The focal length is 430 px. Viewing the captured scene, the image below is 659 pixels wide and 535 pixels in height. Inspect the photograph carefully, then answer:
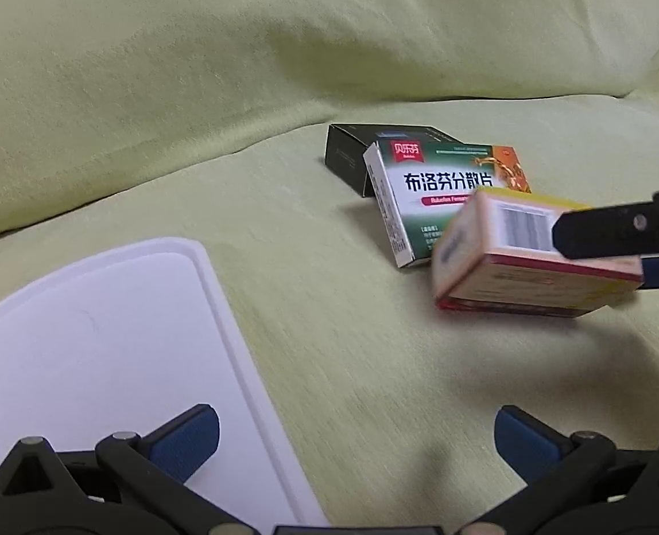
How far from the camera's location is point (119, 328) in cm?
25.3

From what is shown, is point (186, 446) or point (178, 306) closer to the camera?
point (186, 446)

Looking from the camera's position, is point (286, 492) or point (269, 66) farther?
point (269, 66)

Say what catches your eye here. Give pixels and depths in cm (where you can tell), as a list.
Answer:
- white tray (71, 360): 23.5 cm
- black box (352, 156)
- raised green cushion (186, 50): 40.0 cm

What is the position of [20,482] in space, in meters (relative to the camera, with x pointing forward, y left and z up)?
(0.069, 0.071, -0.045)

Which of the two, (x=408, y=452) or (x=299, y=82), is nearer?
(x=408, y=452)

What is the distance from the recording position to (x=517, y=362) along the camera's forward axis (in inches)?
9.00

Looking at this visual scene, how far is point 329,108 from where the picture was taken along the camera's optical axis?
0.551 metres

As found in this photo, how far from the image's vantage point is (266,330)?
25.6cm

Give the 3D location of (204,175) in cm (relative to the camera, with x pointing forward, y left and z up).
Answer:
(43.1, 13.1, 9.8)

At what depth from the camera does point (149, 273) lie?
29.3cm

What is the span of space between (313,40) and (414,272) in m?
0.336

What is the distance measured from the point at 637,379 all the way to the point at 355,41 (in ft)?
1.577

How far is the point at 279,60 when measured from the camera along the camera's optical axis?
46.6cm

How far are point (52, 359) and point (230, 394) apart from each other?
13.5 cm

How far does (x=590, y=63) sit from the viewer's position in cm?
62.3

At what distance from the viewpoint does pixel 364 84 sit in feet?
1.810

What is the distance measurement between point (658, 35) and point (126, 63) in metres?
1.041
